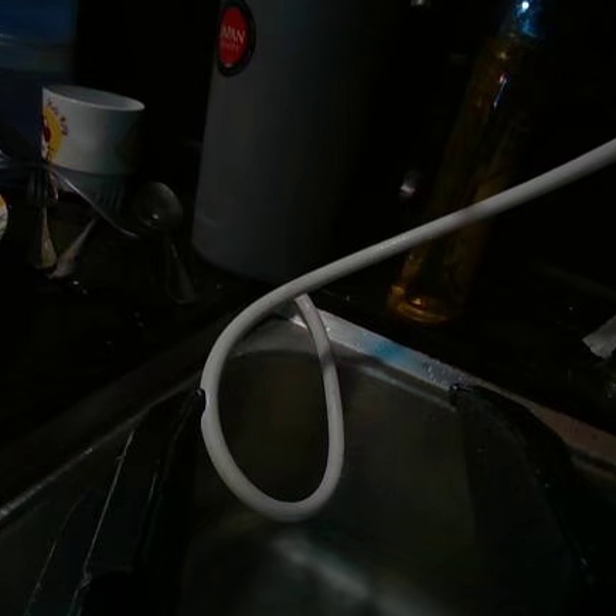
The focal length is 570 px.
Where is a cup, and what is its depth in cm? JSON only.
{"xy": [91, 125], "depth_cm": 46.6}
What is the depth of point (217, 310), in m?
0.384
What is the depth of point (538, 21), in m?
0.346
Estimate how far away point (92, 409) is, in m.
0.283
